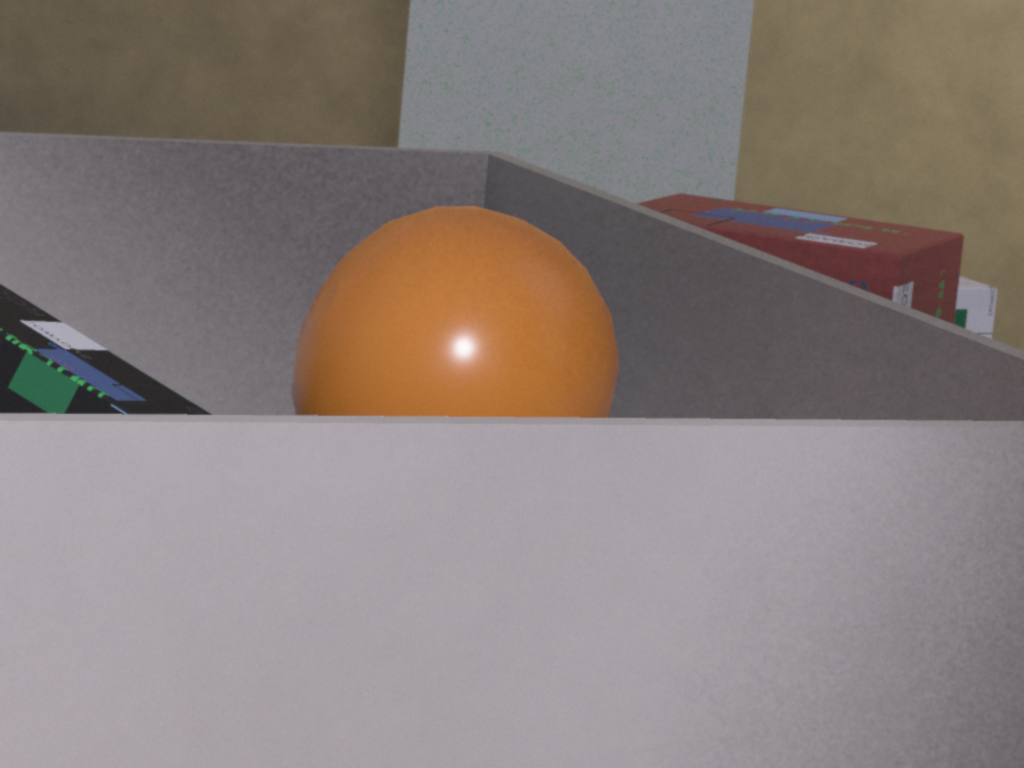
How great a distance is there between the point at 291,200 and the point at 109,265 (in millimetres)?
56

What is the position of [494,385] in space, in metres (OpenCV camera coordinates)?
(-0.004, 0.000, 0.790)

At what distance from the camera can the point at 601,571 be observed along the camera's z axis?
0.642 m

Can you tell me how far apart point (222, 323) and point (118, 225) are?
0.140 feet

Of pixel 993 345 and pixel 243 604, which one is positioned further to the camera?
pixel 993 345

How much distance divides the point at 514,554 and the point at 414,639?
0.024 m

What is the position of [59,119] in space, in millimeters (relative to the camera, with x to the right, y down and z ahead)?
(-506, -296, 3926)

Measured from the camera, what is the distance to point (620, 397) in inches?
36.91

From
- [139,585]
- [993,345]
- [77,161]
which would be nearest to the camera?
[139,585]

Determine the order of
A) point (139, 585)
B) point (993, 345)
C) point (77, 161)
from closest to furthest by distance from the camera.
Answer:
point (139, 585)
point (993, 345)
point (77, 161)

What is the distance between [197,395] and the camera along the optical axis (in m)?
1.005

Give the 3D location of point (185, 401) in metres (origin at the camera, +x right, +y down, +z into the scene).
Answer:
(-0.078, 0.004, 0.836)

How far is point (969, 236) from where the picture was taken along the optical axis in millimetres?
3745

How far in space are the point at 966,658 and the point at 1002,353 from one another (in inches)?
3.99

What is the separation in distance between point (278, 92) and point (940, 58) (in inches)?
28.64

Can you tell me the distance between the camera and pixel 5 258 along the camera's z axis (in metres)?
0.975

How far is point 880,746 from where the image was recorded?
673 millimetres

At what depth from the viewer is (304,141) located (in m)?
3.874

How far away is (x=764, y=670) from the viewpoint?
660 mm

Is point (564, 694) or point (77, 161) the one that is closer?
point (564, 694)

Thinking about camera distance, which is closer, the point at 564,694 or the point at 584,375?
the point at 564,694

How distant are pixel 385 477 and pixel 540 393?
0.175 metres

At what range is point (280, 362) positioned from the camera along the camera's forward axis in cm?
101.3
